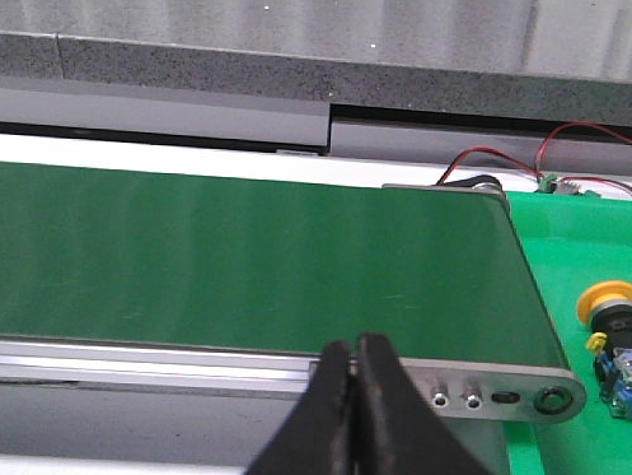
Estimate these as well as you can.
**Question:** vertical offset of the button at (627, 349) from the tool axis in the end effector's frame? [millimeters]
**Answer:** down: 104

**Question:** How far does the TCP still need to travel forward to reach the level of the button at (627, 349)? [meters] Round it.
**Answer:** 0.18

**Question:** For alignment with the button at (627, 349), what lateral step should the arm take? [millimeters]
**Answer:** right: 139

